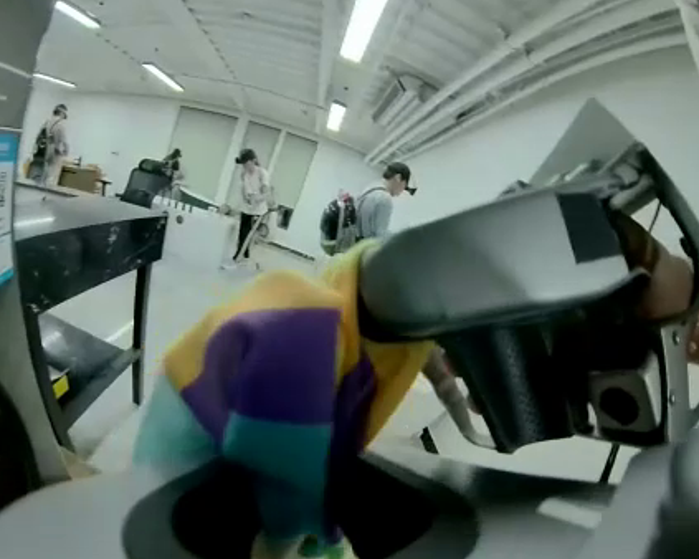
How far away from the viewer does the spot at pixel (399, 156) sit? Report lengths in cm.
About 444.4 cm.
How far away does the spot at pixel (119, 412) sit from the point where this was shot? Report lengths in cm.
It's about 67.6 cm away.
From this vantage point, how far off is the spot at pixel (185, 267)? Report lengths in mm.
2496 mm or so.
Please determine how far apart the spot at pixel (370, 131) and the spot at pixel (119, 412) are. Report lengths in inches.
It comes to 202.2 in.
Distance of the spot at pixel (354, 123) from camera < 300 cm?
nope
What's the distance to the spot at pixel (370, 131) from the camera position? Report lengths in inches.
Roughly 173.0 in.
